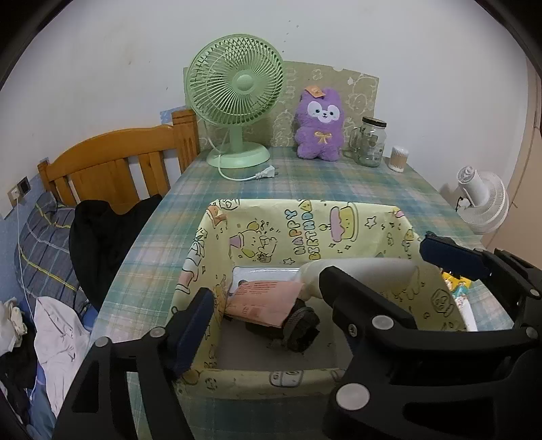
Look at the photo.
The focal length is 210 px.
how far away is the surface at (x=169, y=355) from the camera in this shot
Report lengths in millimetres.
63mm
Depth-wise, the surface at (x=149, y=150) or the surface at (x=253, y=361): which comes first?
the surface at (x=253, y=361)
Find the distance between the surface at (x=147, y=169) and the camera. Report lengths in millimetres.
611mm
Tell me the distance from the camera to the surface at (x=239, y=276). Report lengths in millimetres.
232mm
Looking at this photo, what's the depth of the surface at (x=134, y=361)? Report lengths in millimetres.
56mm
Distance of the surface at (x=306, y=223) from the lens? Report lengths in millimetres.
199mm
